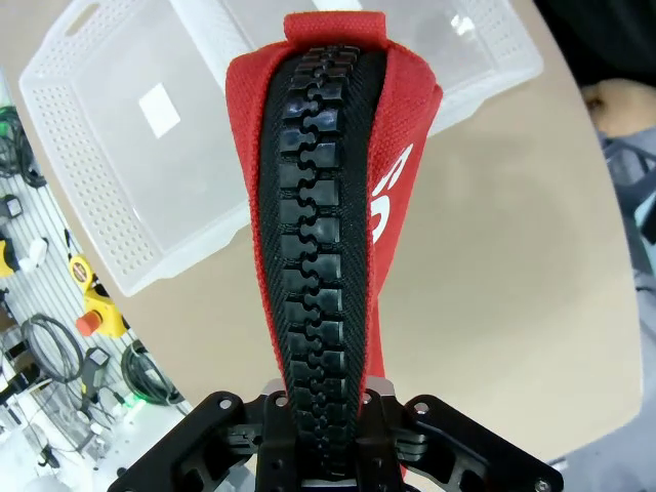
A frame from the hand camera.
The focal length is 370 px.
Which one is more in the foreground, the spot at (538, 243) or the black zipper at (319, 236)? the black zipper at (319, 236)
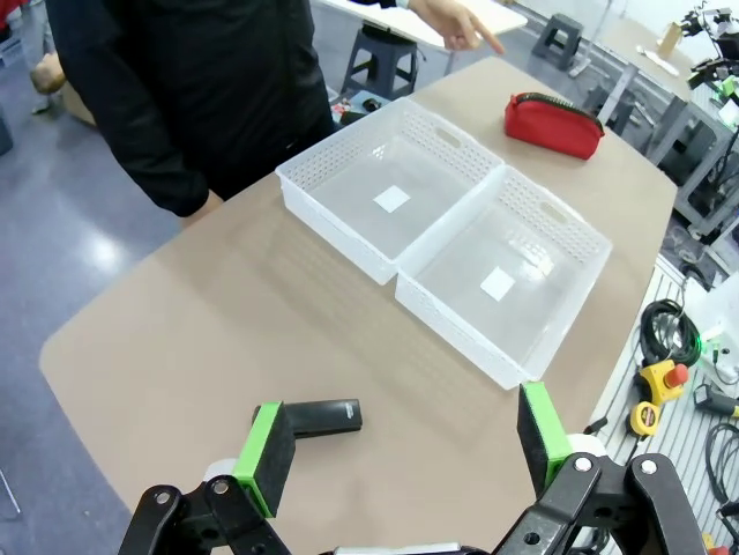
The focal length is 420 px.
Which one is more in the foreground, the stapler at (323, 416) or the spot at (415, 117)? the stapler at (323, 416)
